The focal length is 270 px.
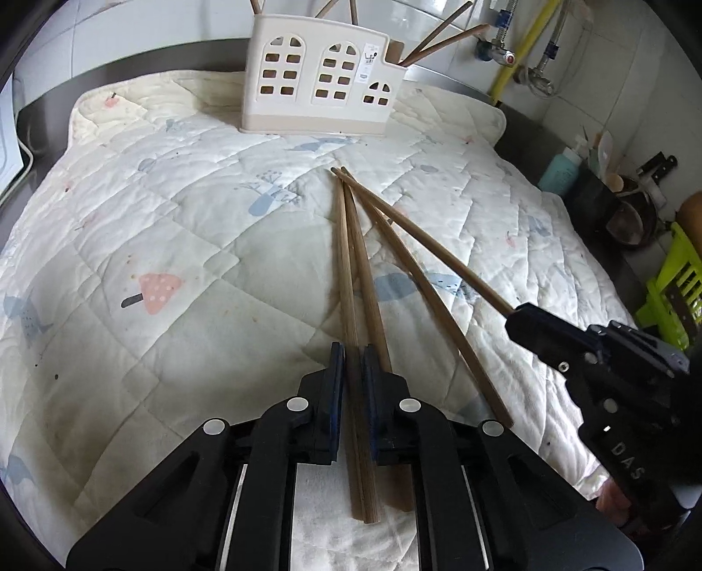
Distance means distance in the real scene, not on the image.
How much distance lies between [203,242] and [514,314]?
0.583 feet

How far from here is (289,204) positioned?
0.186 m

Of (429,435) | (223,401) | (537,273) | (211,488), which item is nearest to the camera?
(211,488)

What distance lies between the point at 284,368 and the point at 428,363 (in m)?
0.073

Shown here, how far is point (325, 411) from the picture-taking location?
7.7cm

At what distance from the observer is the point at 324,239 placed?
0.171 metres

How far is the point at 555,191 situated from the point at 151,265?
63.4cm

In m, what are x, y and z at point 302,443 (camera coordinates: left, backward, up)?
(0.015, -0.067, -0.046)

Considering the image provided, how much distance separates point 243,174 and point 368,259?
129 mm

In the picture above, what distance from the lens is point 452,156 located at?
0.353 m

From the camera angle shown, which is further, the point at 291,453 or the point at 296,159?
the point at 296,159

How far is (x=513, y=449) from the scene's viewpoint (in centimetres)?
5.4

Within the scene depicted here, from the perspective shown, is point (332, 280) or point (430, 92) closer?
point (332, 280)

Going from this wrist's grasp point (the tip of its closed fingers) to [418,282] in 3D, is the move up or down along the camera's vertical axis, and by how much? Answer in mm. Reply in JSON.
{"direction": "up", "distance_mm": 36}

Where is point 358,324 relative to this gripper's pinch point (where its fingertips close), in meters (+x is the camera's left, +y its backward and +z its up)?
(-0.003, -0.008, 0.014)

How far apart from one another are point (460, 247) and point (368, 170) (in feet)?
0.383

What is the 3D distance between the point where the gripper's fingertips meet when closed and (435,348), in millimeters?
45

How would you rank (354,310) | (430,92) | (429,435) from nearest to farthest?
(429,435), (354,310), (430,92)

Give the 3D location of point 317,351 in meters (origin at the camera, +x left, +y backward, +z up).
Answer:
(0.017, -0.124, -0.032)

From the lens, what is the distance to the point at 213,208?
0.540 feet

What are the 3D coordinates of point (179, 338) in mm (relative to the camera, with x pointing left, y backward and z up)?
(83, -107, -26)

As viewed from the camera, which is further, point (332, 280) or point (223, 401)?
point (332, 280)

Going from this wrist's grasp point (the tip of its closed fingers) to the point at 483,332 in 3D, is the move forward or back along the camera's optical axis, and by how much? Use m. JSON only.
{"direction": "forward", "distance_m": 0.025}

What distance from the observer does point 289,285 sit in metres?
0.143

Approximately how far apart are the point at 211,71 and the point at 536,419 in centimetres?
48.6

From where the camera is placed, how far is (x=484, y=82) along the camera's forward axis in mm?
377

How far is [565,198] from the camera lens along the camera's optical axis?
0.415 metres
